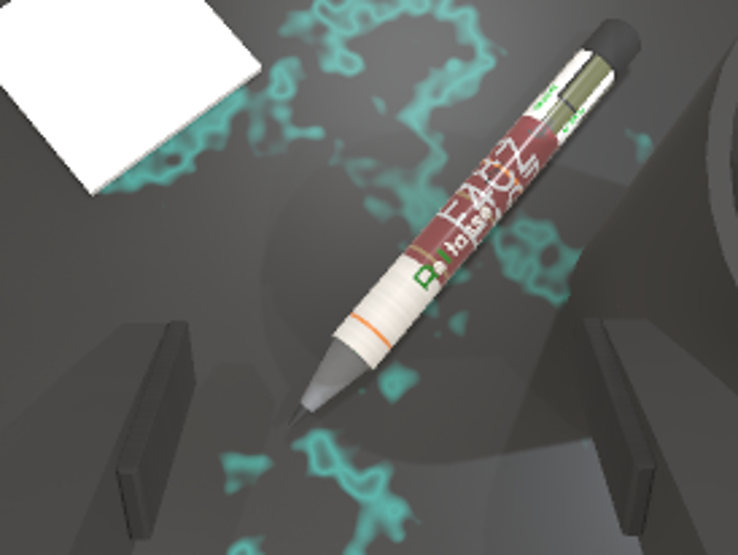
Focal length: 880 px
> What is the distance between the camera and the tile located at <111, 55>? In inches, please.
8.0 inches
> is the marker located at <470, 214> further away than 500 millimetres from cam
no
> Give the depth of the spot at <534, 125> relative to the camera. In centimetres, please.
19.8 centimetres
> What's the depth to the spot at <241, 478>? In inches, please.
7.5 inches
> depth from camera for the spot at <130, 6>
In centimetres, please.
20.6 centimetres
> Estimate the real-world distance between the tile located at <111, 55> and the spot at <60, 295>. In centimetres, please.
5.6 centimetres
